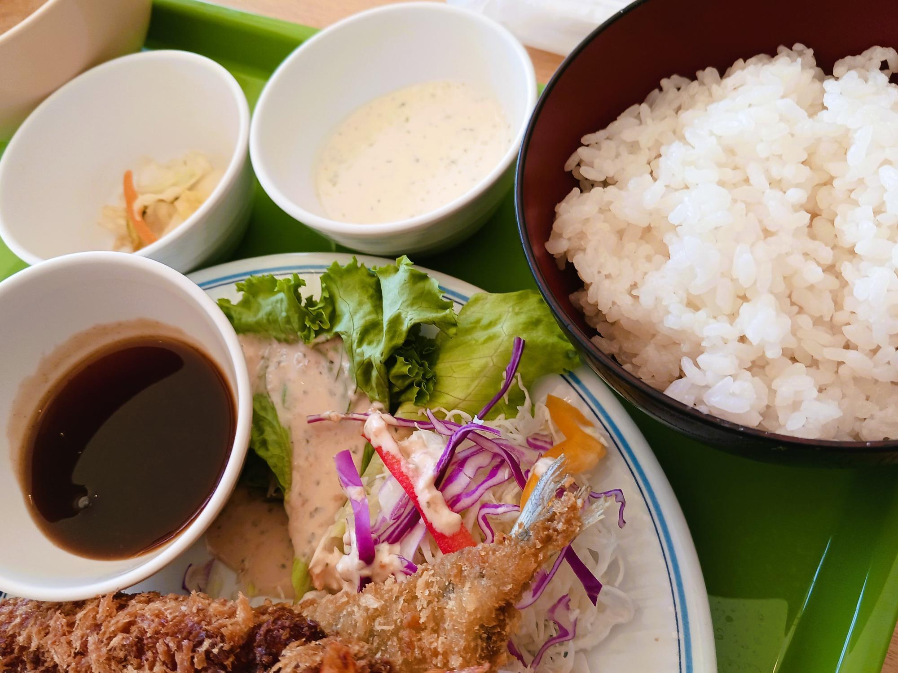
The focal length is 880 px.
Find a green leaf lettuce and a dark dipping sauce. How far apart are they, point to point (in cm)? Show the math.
Green leaf lettuce: at (493, 352), depth: about 24.9 cm
Dark dipping sauce: at (128, 446), depth: about 24.9 cm
Difference in the image plane: about 10.6 cm
Depth difference = 24.9 - 24.9 = 0.0 cm
Total distance = sqrt(difference in the image plane^2 + depth difference^2) = sqrt(10.6^2 + 0.0^2) = 10.6 cm
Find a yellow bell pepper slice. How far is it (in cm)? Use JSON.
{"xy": [571, 443], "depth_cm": 23.6}
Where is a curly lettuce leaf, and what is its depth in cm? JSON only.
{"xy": [356, 319], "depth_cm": 25.7}
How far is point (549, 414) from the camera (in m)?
0.24
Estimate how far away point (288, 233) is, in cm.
30.5
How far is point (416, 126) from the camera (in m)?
0.31
